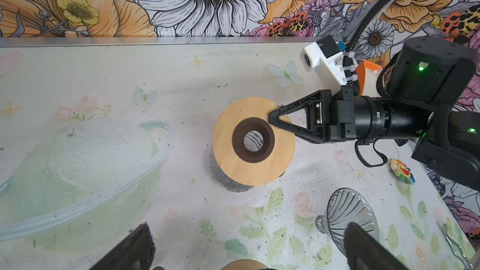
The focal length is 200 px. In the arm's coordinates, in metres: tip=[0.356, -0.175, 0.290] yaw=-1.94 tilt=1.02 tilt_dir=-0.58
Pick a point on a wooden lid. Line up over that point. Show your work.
Wooden lid: at (251, 167)
Spot straight below the gripper: (194, 243)
Error right in the picture ≈ 0.060 m
Error up in the picture ≈ 0.089 m
Picture right, in the arm's axes = (cos(yaw), sin(yaw)) = (cos(-1.94), sin(-1.94)) = (-0.361, -0.933)
Picture up, in the arm's axes = (-sin(yaw), cos(yaw)) = (0.933, -0.361)
Move = error right × picture right + error up × picture up = 0.060 × (-0.361, -0.933) + 0.089 × (0.933, -0.361) = (0.061, -0.088) m
New position = tip + move = (0.356, -0.175) + (0.061, -0.088) = (0.417, -0.263) m
Distance to move = √(0.061² + (-0.088)²) = 0.107 m
Lined up before the move (within 0.02 m)? 0.107 ≥ 0.02, so no
